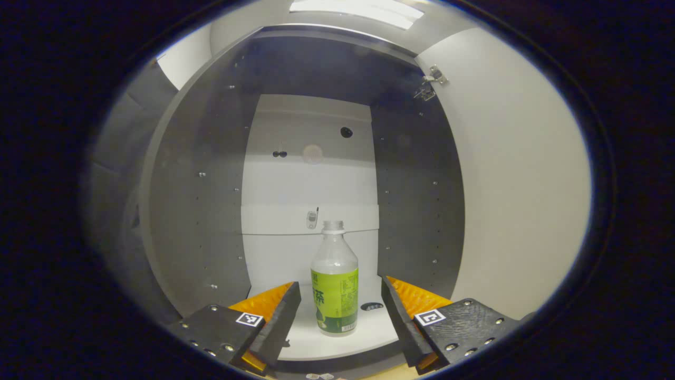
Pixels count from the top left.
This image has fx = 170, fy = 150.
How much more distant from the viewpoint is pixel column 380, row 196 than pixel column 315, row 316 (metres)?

0.207 m

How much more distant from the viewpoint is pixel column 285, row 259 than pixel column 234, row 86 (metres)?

0.179 m

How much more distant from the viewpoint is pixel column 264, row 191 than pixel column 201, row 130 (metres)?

0.234 m

